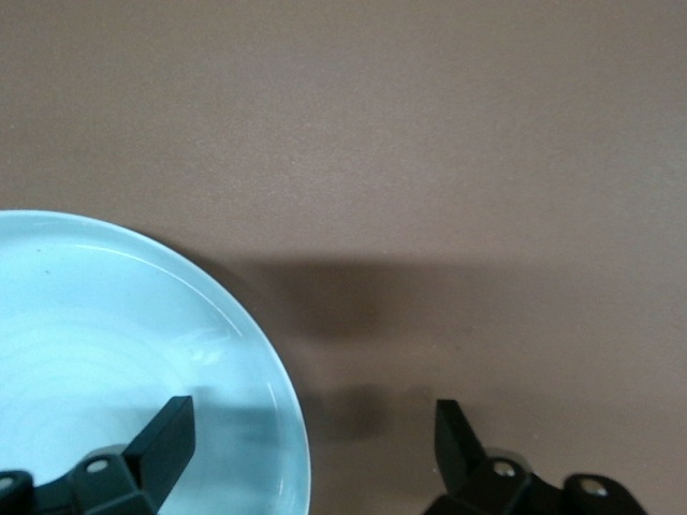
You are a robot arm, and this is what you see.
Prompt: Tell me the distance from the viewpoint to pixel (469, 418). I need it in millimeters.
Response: 164

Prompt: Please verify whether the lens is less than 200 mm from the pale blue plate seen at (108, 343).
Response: Yes.

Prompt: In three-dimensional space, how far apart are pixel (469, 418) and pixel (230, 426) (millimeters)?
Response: 94

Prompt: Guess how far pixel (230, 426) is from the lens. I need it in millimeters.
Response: 158

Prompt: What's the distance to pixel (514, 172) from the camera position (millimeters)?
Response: 158

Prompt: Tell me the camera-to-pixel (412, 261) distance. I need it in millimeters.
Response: 159

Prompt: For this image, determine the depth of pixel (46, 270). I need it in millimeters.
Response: 150

